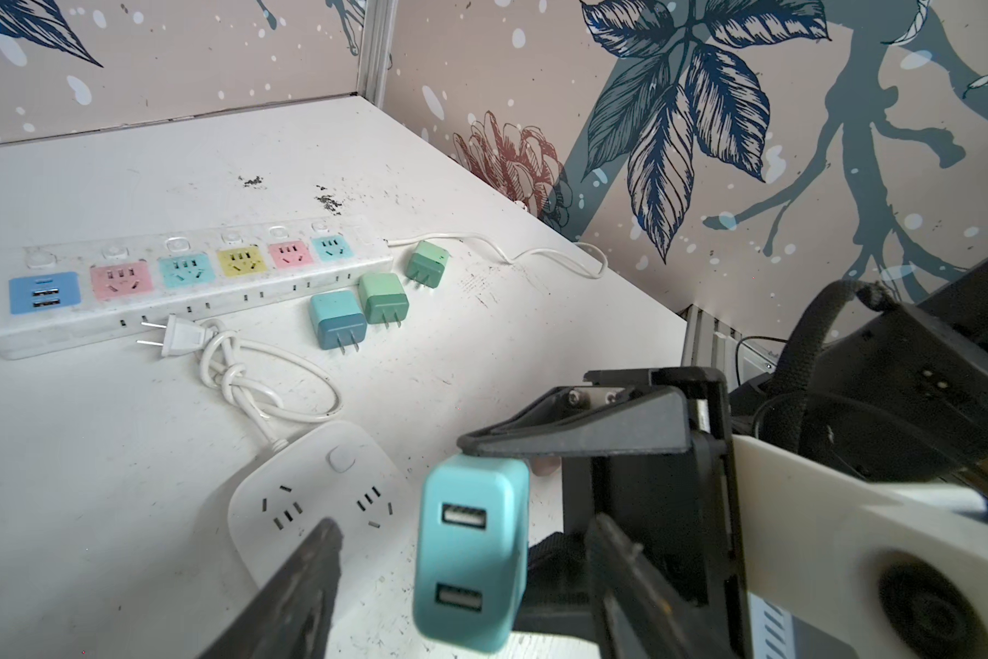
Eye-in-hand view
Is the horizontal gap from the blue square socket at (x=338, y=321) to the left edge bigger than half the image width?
No.
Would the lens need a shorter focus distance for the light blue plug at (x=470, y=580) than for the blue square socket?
Yes.
